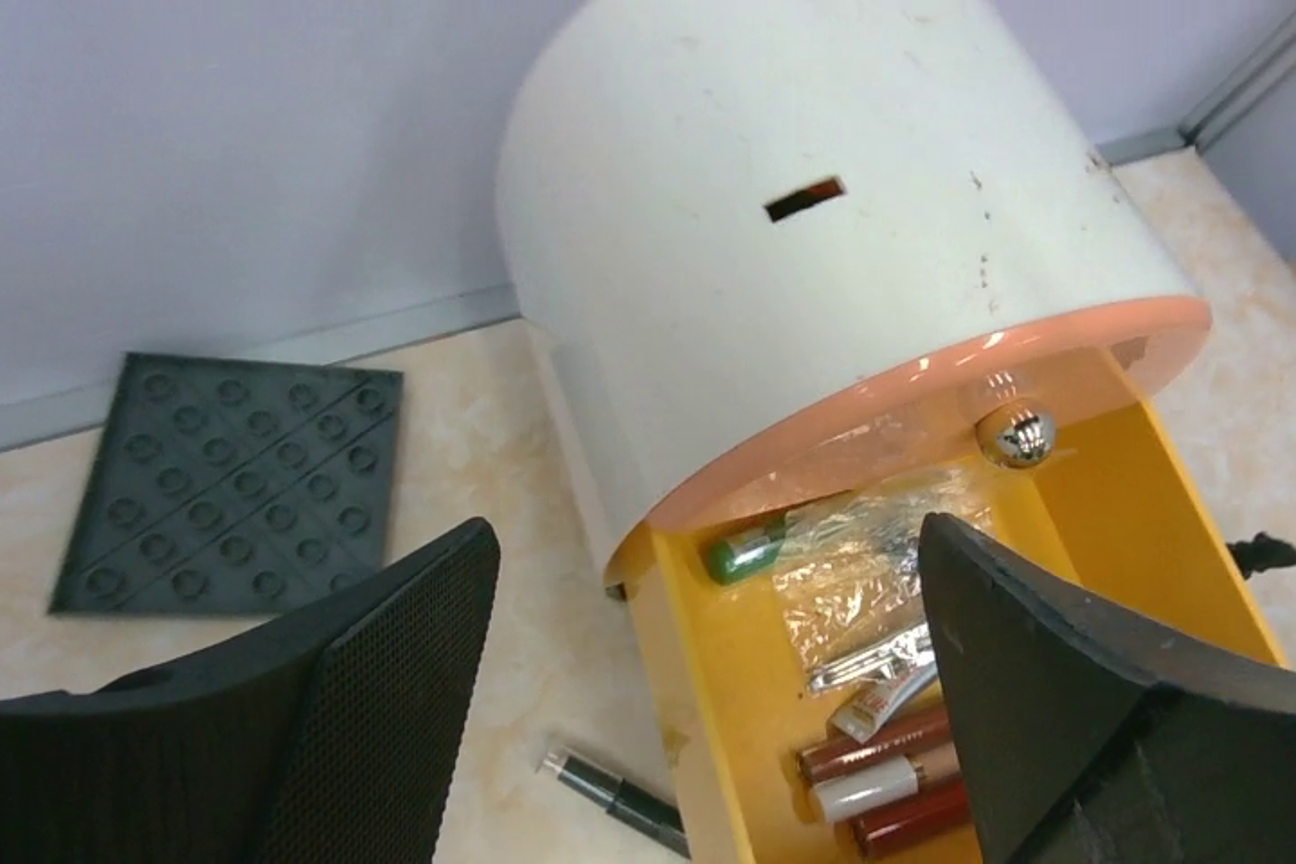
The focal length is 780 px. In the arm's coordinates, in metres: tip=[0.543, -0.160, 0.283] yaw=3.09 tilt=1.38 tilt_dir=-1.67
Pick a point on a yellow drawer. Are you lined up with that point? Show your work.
Yellow drawer: at (1100, 517)
Spot straight below the gripper: (578, 730)
Error right in the picture ≈ 0.203 m
Error up in the picture ≈ 0.073 m
Picture right, in the arm's axes = (cos(yaw), sin(yaw)) = (cos(3.09), sin(3.09)) = (-0.999, 0.052)
Picture up, in the arm's axes = (-sin(yaw), cos(yaw)) = (-0.052, -0.999)
Move = error right × picture right + error up × picture up = 0.203 × (-0.999, 0.052) + 0.073 × (-0.052, -0.999) = (-0.207, -0.062) m
New position = tip + move = (0.543, -0.160) + (-0.207, -0.062) = (0.336, -0.222) m
Distance to move = √((-0.207)² + (-0.062)²) = 0.216 m
Lined up (within 0.02 m)? 0.216 ≥ 0.02, so no
